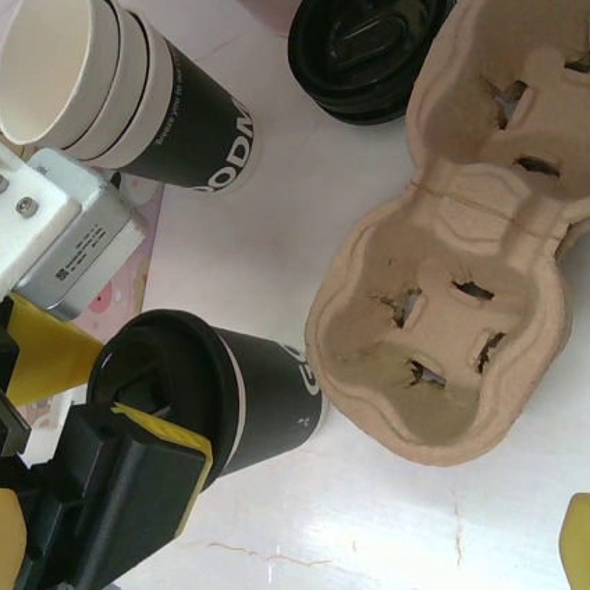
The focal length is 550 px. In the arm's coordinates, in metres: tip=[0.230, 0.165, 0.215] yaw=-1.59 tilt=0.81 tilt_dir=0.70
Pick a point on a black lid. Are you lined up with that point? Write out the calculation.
Black lid: pixel (358, 43)
Where the gripper would land if lowered straight down: (499, 445)
Offset right in the picture: about -0.076 m
Offset up in the picture: about 0.210 m
Picture right, in the arm's axes = (cos(yaw), sin(yaw)) = (cos(-1.59), sin(-1.59)) = (-0.019, -1.000)
Picture up, in the arm's axes = (-sin(yaw), cos(yaw)) = (1.000, -0.019)
Move = offset right * picture right + offset up * picture up = -0.076 * (-0.019, -1.000) + 0.210 * (1.000, -0.019) = (0.211, 0.072) m
Target = tip + move = (0.230, 0.165) + (0.211, 0.072) = (0.441, 0.237) m
Length of the move = sqrt(0.211^2 + 0.072^2) = 0.223 m
Lined up (within 0.02 m)? 0.223 >= 0.02, so no
